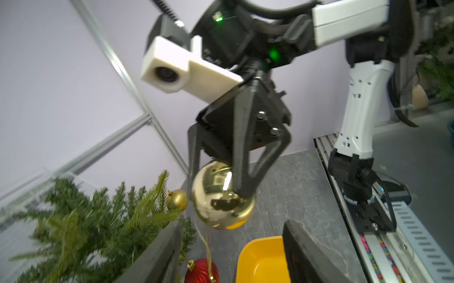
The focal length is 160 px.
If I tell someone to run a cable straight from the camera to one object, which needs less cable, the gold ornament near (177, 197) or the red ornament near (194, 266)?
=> the red ornament
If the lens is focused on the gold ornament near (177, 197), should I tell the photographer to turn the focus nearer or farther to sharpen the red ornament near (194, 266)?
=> nearer
